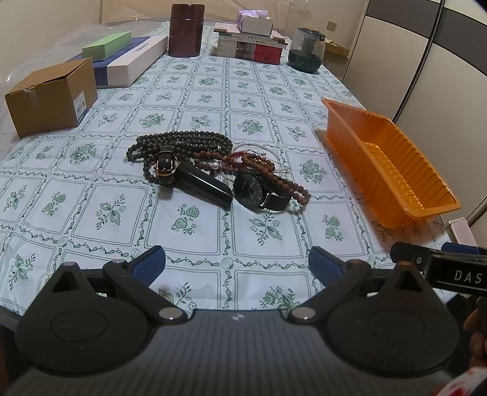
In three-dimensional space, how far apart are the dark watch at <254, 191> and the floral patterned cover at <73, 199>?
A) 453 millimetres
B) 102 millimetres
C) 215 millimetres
C) 215 millimetres
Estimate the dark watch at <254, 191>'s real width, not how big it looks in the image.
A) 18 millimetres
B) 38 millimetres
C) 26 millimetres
B) 38 millimetres
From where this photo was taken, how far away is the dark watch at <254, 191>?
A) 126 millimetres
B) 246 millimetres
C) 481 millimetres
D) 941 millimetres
B) 246 millimetres
